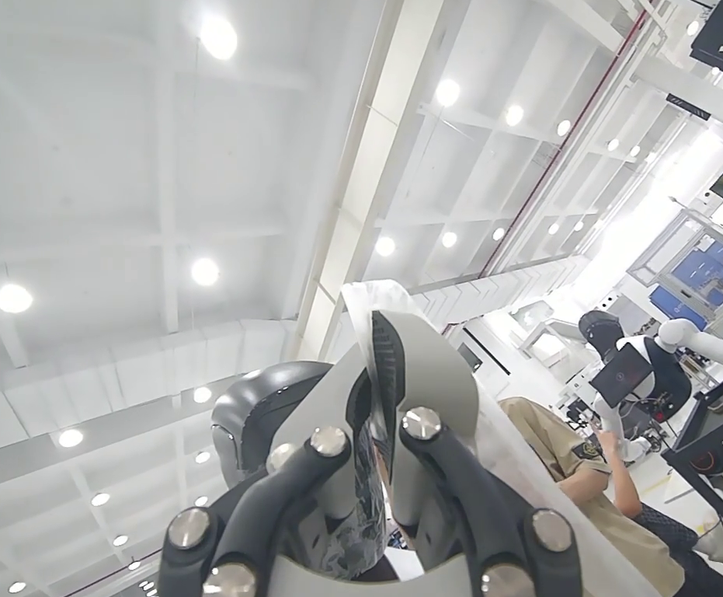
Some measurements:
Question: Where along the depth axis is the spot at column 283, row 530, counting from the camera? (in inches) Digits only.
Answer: 2.6

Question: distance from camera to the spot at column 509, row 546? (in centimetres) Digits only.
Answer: 5.9

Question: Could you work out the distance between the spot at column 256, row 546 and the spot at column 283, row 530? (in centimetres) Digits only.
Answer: 0.6

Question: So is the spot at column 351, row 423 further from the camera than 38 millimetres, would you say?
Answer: yes

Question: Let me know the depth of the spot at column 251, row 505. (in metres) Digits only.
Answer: 0.068

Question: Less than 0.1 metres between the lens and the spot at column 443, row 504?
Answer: yes

